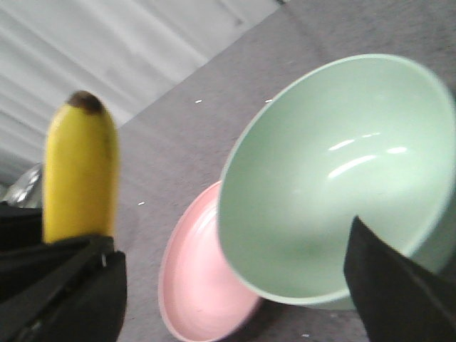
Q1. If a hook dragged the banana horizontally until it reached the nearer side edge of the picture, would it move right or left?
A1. left

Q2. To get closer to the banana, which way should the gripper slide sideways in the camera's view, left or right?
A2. left

